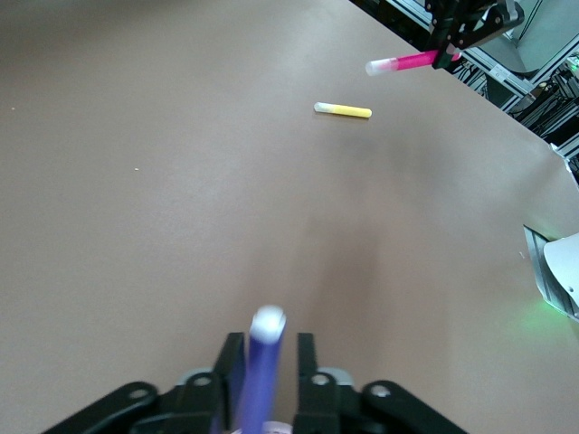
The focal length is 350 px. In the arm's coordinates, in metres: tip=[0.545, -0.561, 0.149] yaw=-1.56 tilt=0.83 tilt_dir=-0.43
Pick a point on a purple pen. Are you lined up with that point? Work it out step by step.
Purple pen: pixel (264, 371)
Where the gripper would land if lowered vertically: (257, 362)
Offset right in the picture ≈ 0.005 m
Offset up in the picture ≈ -0.003 m
Picture right, in the arm's axes = (cos(yaw), sin(yaw)) = (cos(-1.56), sin(-1.56)) = (0.011, -1.000)
Picture up, in the arm's axes = (-sin(yaw), cos(yaw)) = (1.000, 0.011)
Move = offset right × picture right + offset up × picture up = 0.005 × (0.011, -1.000) + (-0.003) × (1.000, 0.011) = (-0.003, -0.005) m
New position = tip + move = (0.545, -0.561) + (-0.003, -0.005) = (0.542, -0.566) m
Distance to move = √((-0.003)² + (-0.005)²) = 0.006 m
Lined up (within 0.02 m)? 0.006 < 0.02, so yes
